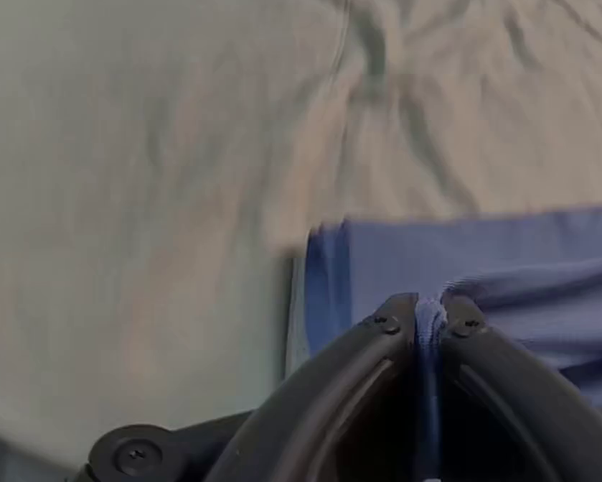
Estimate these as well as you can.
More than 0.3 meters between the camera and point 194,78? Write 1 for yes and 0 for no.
0
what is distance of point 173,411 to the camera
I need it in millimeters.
Around 157 millimeters.
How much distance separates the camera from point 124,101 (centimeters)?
About 21.5 centimeters from the camera.
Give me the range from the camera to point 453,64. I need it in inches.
That's 9.4 inches.
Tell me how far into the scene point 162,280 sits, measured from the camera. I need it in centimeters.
Estimated at 17.9 centimeters.
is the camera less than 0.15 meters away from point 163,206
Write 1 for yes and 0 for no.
0
